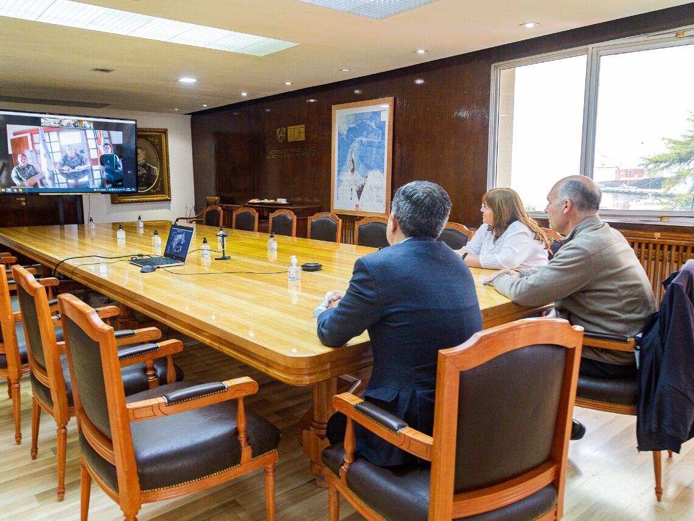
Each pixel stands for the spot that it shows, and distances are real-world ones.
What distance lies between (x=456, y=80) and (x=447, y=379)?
4.70 meters

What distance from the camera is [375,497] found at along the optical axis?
1355 millimetres

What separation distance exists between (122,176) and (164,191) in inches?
87.5

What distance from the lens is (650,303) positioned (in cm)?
214

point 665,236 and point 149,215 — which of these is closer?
point 665,236

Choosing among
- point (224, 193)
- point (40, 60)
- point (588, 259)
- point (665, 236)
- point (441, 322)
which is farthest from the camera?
point (224, 193)

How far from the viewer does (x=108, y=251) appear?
12.1 feet

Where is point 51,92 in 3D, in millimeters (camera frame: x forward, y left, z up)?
(7181, 4230, 2402)

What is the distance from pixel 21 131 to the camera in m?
6.28

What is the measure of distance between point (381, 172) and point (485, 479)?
5037 millimetres

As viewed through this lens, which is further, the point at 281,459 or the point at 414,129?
the point at 414,129

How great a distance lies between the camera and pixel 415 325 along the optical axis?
1393 millimetres

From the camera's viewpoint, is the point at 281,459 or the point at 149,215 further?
the point at 149,215

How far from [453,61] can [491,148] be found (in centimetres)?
101

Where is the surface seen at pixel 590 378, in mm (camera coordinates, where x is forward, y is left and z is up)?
(2112, -991, -482)

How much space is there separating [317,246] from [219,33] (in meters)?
2.08

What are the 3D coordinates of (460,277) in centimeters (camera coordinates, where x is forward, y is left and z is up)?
(148, -33, -5)

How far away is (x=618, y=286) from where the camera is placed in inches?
82.7

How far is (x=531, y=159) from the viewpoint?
4952 millimetres

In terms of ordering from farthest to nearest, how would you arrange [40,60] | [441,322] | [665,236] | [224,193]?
[224,193]
[40,60]
[665,236]
[441,322]

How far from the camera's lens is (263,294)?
91.3 inches

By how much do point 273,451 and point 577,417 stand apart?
192cm

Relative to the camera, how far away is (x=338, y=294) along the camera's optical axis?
6.16ft
